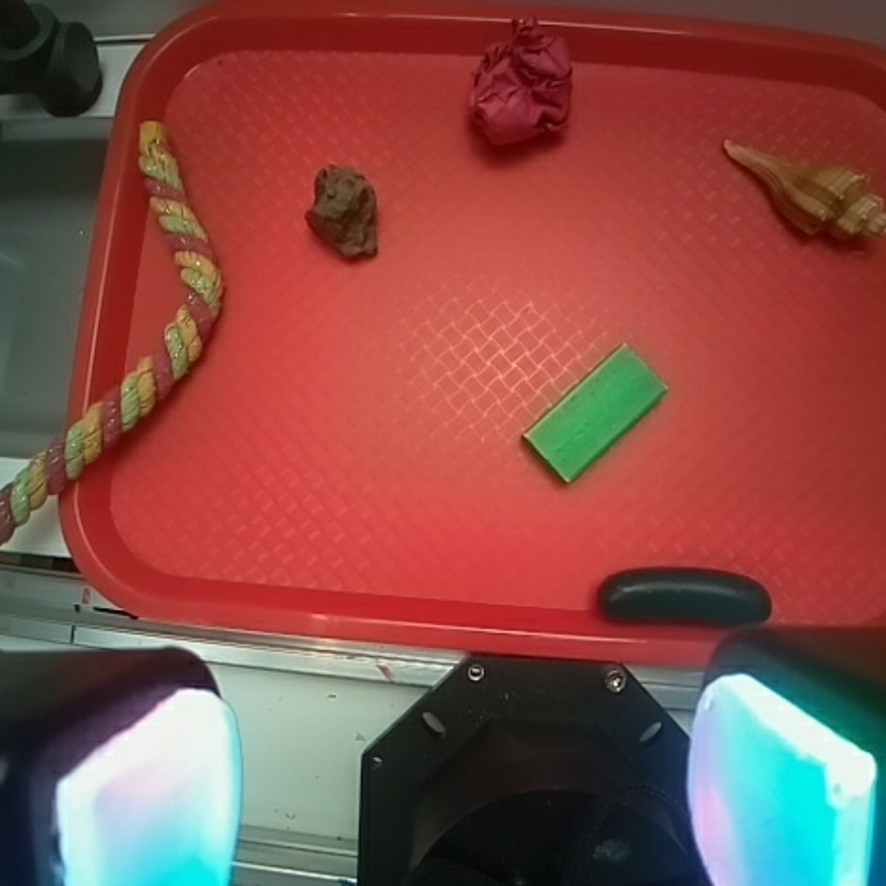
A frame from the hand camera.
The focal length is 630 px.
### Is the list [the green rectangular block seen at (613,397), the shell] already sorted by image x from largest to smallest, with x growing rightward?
no

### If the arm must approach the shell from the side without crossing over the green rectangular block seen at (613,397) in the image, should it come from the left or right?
right

